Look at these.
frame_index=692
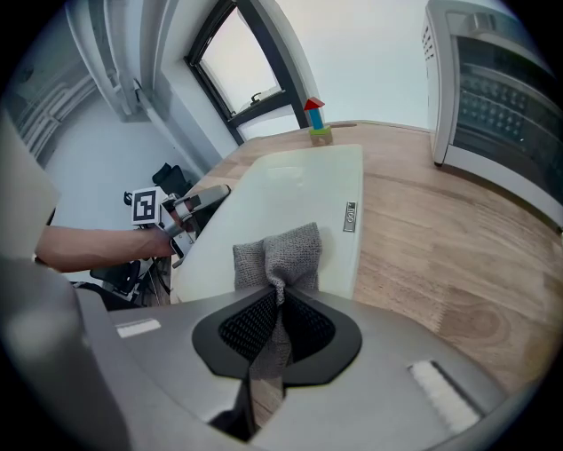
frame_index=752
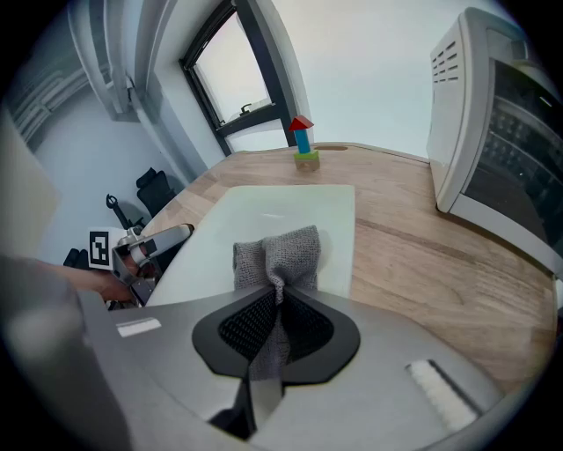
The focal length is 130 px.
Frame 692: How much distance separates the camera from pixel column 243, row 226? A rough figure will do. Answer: 7 inches
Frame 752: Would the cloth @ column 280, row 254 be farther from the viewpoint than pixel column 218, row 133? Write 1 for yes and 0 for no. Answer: 0
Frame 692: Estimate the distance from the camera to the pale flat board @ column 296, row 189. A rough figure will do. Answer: 7 inches
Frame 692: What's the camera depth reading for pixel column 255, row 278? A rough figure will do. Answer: 4 inches
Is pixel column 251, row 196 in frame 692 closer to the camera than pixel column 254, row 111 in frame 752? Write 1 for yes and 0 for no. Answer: 1
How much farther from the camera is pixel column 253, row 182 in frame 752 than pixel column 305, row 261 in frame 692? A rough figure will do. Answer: 11 inches
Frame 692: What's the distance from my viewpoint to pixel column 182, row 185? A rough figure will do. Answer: 60 inches
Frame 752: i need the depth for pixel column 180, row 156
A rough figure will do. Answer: 57 inches
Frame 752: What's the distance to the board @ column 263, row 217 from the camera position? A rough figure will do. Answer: 7 inches
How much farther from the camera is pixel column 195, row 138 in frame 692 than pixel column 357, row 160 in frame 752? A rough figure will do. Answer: 38 inches
